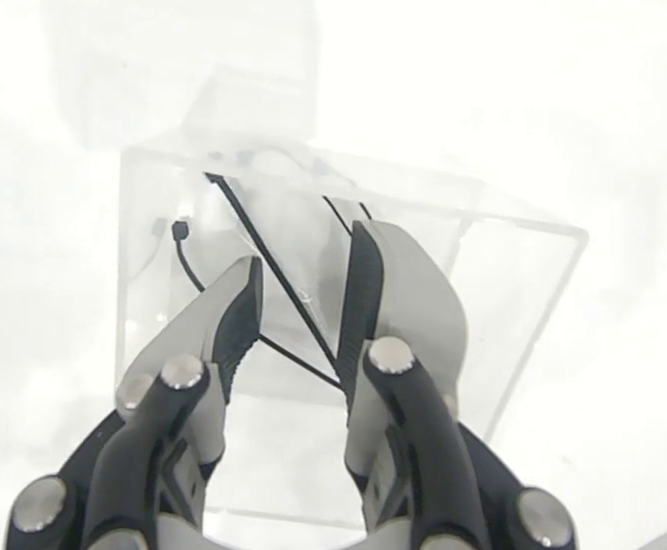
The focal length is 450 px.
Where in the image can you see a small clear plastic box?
(508, 282)

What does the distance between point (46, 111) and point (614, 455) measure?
0.761 ft

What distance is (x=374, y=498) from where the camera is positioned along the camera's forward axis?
0.285 feet

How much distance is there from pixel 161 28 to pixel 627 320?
0.561 feet

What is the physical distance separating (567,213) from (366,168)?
6.4cm

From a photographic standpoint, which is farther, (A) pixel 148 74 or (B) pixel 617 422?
(B) pixel 617 422

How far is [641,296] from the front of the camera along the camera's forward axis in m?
0.16

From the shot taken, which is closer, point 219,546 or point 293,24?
point 219,546

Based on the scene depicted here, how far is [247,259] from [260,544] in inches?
5.43

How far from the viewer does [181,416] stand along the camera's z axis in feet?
0.26

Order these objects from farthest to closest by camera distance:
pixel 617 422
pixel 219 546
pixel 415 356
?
1. pixel 617 422
2. pixel 415 356
3. pixel 219 546

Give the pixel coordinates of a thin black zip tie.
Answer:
(278,282)

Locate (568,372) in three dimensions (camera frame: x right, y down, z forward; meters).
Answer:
(0.082, 0.034, 0.168)

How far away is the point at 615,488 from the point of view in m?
0.20

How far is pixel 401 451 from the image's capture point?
3.06 inches

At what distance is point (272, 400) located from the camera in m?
0.16

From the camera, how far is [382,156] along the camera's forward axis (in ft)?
0.42

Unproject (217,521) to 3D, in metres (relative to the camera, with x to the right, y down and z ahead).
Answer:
(-0.049, 0.101, 0.182)

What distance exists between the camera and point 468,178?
0.13 m
